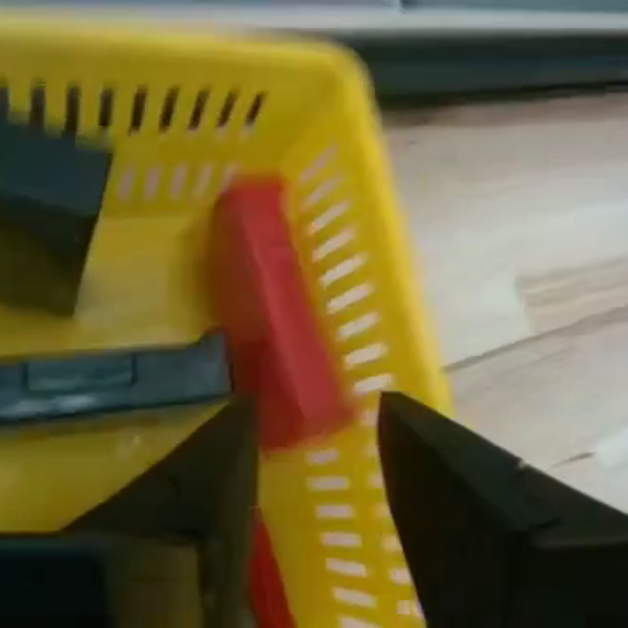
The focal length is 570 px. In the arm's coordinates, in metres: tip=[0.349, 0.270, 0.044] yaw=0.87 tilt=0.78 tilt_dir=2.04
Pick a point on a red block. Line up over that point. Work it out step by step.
Red block: at (283, 374)
Spot straight below the gripper: (297, 429)
Offset right in the picture ≈ -0.003 m
Offset up in the picture ≈ 0.012 m
Picture right, in the arm's axes = (cos(yaw), sin(yaw)) = (cos(0.87), sin(0.87)) = (0.645, 0.764)
Picture up, in the arm's axes = (-sin(yaw), cos(yaw)) = (-0.764, 0.645)
Move = offset right × picture right + offset up × picture up = -0.003 × (0.645, 0.764) + 0.012 × (-0.764, 0.645) = (-0.011, 0.005) m
New position = tip + move = (0.349, 0.270) + (-0.011, 0.005) = (0.338, 0.275) m
Distance to move = √((-0.011)² + 0.005²) = 0.012 m
Lined up already (within 0.02 m)? 0.012 < 0.02, so yes
